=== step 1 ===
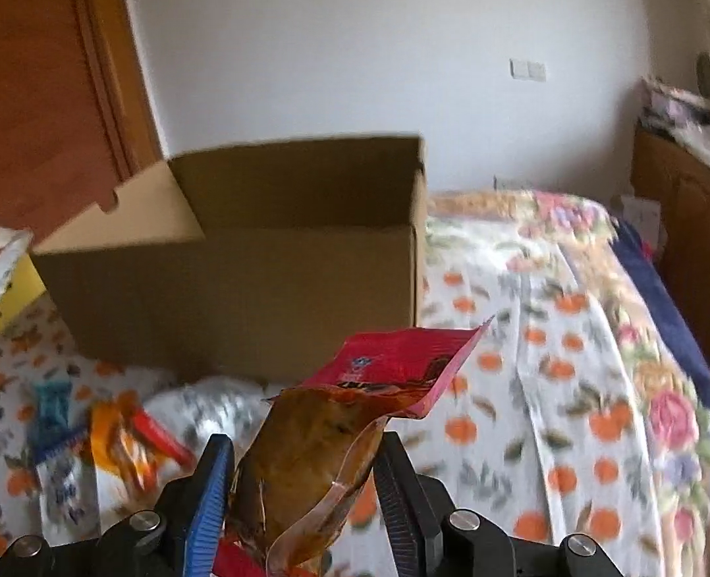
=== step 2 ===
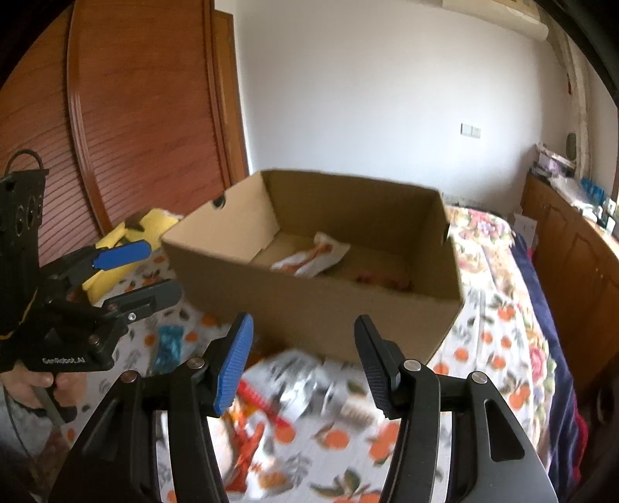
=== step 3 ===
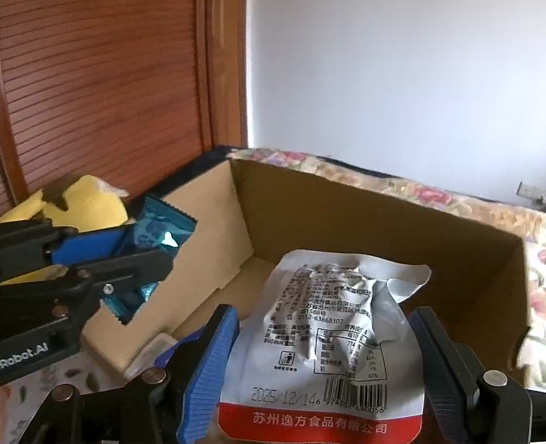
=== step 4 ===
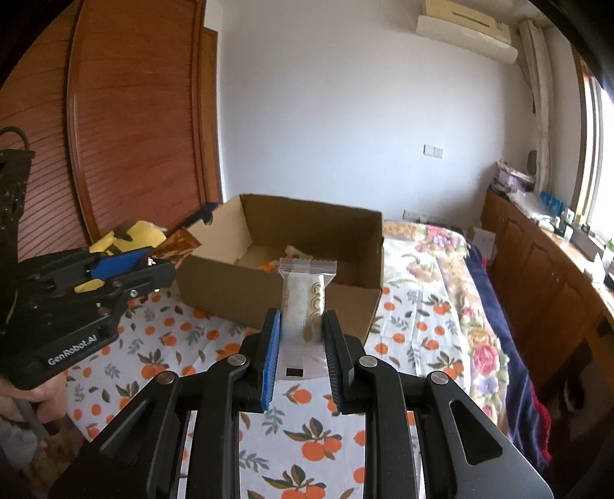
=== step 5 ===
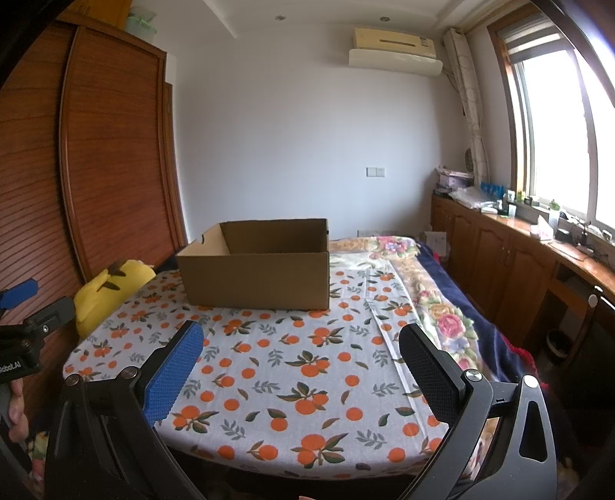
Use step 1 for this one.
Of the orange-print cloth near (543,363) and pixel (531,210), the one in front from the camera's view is the orange-print cloth near (543,363).
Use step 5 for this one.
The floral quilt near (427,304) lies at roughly 32.3 inches from the camera.
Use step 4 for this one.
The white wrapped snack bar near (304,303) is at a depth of 4.8 inches.
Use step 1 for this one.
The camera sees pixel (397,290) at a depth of 8.5 inches.
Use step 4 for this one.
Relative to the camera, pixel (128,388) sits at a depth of 8.7 inches.
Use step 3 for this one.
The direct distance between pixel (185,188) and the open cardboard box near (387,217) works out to 7.3 inches.
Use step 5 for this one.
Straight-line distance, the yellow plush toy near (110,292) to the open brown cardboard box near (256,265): 24.1 inches.
